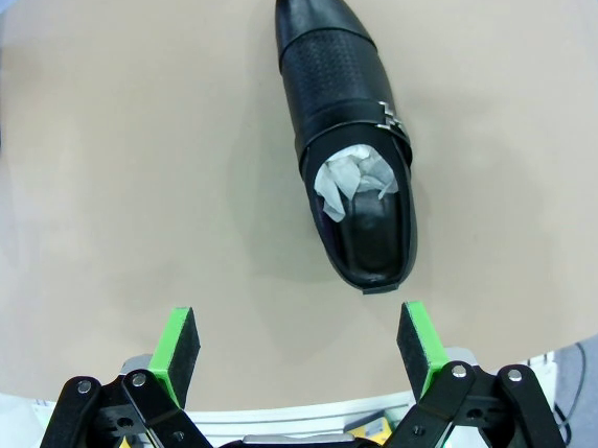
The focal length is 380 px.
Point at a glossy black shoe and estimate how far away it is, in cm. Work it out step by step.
Pixel: (336, 81)
Edge pixels: (295, 143), (399, 122)
Size in the image = √((399 - 295)² + (143 - 122)²) = 106 px
Physical size ≈ 7.6 cm
Depth = focal length · physical size / size in the image = 380 · 7.6 / 106 = 27.2 cm
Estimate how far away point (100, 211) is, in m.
0.393
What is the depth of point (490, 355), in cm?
34.0
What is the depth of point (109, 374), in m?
0.429
